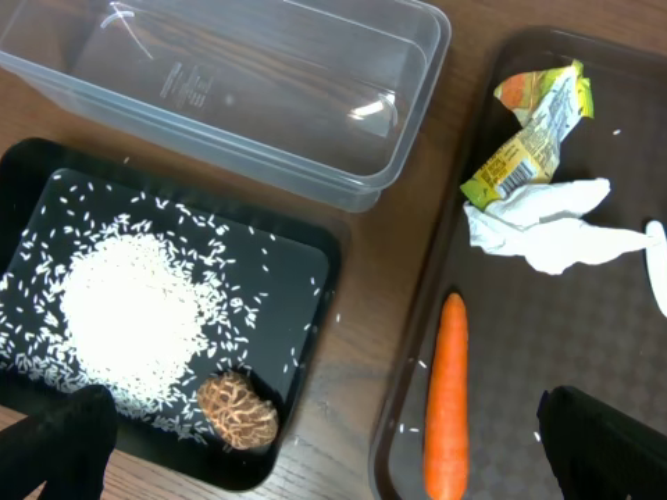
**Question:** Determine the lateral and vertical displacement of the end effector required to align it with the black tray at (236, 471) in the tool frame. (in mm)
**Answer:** 67 mm left, 210 mm down.

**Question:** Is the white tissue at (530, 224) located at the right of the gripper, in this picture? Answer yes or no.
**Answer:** Yes.

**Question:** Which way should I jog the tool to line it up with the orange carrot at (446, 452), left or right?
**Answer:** Right.

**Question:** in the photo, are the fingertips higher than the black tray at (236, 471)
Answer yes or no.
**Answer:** Yes.

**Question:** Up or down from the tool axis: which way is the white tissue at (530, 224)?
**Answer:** Down.

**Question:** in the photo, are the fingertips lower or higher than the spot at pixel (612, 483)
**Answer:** Higher.

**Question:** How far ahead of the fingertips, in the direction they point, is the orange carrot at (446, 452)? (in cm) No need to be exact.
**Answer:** 14 cm.

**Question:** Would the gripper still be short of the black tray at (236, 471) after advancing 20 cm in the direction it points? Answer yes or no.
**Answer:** No.

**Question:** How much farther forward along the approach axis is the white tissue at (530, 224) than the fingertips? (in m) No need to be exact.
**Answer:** 0.23 m.

